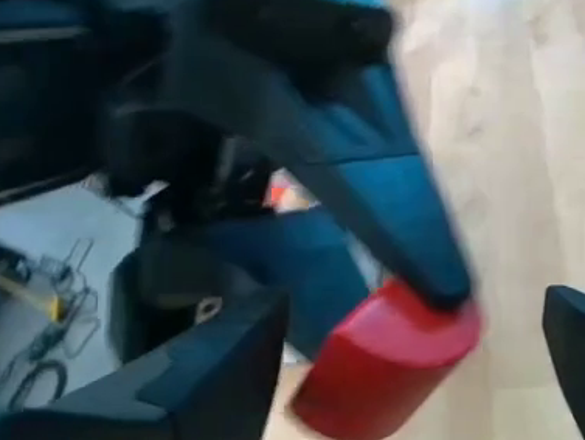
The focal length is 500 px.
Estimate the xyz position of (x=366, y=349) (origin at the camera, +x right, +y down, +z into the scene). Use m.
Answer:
(0.013, 0.022, 0.083)

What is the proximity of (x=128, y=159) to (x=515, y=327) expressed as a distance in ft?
0.759

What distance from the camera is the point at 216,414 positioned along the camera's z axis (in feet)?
0.227

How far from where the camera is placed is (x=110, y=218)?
278.2 centimetres

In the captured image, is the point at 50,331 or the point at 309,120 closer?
the point at 309,120

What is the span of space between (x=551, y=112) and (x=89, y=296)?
2334mm

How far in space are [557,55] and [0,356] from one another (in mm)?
2699

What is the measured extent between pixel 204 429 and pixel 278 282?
0.069 metres

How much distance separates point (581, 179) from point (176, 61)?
11.47 inches

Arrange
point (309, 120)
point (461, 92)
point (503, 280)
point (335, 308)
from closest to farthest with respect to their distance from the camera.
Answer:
point (309, 120)
point (335, 308)
point (503, 280)
point (461, 92)

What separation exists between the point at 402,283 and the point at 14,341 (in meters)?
2.785

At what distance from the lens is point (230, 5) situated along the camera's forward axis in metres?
0.103

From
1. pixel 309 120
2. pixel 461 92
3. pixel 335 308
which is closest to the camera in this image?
pixel 309 120

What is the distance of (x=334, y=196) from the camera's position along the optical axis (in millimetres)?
101

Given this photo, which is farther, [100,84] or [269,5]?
[100,84]

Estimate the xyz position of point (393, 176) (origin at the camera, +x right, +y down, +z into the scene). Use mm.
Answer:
(21, -9, 102)

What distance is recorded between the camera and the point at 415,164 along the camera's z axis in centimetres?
10.6

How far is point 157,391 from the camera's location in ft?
0.216

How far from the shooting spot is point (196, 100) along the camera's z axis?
11.3 cm

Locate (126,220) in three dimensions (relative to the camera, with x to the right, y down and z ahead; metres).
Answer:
(-0.810, 0.001, 2.673)

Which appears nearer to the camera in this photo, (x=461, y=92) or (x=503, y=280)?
(x=503, y=280)

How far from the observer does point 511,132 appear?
0.370 m

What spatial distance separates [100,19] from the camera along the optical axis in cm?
12.9
